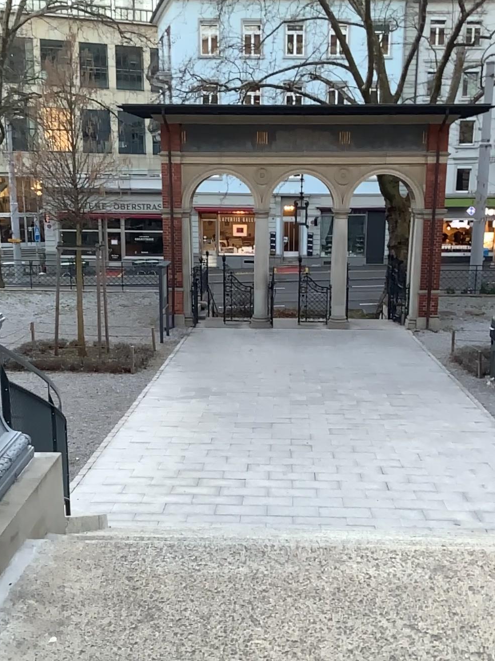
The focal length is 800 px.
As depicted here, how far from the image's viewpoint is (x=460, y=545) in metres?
3.43

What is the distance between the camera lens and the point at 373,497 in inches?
168

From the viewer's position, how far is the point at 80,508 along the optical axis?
4.06 meters

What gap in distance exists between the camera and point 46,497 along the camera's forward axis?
380 cm

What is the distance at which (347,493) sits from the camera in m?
4.33

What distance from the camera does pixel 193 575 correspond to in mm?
3177

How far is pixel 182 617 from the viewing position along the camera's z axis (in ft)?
9.42

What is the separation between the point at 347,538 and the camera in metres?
3.53
